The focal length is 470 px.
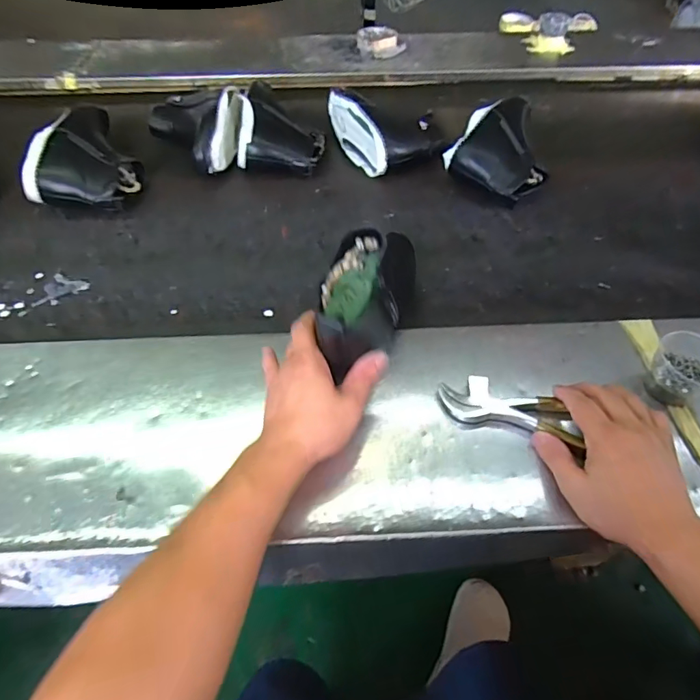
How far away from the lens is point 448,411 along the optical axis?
0.456m

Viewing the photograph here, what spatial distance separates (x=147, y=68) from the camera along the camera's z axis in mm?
1012

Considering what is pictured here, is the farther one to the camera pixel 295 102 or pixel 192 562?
pixel 295 102

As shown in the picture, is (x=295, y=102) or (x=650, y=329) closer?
(x=650, y=329)

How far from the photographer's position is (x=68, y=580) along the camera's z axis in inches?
15.13

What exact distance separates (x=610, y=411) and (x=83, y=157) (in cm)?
77.1

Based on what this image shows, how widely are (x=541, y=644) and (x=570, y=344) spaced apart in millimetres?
905

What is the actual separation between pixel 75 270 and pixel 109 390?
266 millimetres

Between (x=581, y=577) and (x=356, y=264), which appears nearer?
(x=356, y=264)

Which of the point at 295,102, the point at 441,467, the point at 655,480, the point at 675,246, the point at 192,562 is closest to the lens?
the point at 192,562

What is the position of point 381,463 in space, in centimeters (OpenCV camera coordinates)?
(2.9, 10.5, 43.7)

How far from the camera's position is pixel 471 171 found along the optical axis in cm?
72.2

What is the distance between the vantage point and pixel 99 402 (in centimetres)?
46.8

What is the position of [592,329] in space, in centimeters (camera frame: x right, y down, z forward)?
(27.1, -2.3, 52.5)

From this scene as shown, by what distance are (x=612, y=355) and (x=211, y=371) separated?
16.62 inches

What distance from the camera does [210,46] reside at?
41.23 inches

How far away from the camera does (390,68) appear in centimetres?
94.7

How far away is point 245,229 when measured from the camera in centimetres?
69.1

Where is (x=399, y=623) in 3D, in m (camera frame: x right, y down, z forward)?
(0.114, 0.626, 1.079)

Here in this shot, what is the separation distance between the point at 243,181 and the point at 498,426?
565 millimetres

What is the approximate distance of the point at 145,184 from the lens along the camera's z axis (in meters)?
0.777

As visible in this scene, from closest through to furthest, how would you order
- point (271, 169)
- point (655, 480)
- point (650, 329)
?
point (655, 480) → point (650, 329) → point (271, 169)

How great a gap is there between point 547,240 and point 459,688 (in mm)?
583
